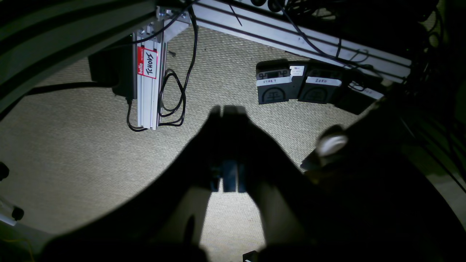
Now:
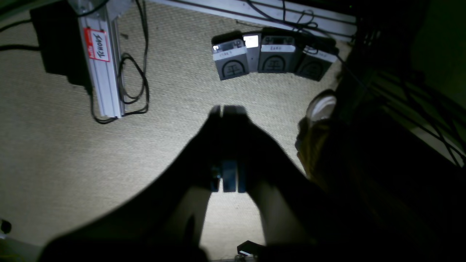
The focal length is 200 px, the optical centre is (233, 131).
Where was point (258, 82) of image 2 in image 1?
[295, 108]
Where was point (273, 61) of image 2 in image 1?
[316, 92]
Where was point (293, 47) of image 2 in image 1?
[339, 81]
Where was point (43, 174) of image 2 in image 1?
[70, 169]
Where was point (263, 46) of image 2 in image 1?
[309, 78]
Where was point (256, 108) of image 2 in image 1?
[287, 132]
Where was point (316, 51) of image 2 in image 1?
[363, 88]
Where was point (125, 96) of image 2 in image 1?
[162, 108]
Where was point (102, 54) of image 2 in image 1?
[151, 71]
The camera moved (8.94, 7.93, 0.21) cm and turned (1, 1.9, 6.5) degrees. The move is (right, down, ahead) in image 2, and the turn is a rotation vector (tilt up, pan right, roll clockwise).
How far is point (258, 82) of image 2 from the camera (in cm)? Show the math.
Same point in image 1: (295, 108)
Lens distortion: small
Corrected for the turn = (295, 108) rotated by (-1, -1.9, -6.5) degrees = (285, 105)
Parallax in x = 285 − 258 = 27 px
Pixels from centre = 285 − 233 = 52 px
Depth = (focal length × move right − pixels from centre × move ahead) ÷ parallax = (200 × 8.94 − 52 × 0.21) ÷ 27 = (1788 − 10.92) ÷ 27 = 1777.08 ÷ 27 = 65.8 cm
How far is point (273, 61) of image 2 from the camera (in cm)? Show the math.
Same point in image 1: (316, 92)
Lens distortion: small
Corrected for the turn = (316, 92) rotated by (-1, -1.9, -6.5) degrees = (303, 87)
Parallax in x = 303 − 273 = 30 px
Pixels from centre = 303 − 233 = 70 px
Depth = (focal length × move right − pixels from centre × move ahead) ÷ parallax = (200 × 8.94 − 70 × 0.21) ÷ 30 = (1788 − 14.7) ÷ 30 = 1773.3 ÷ 30 = 59.1 cm
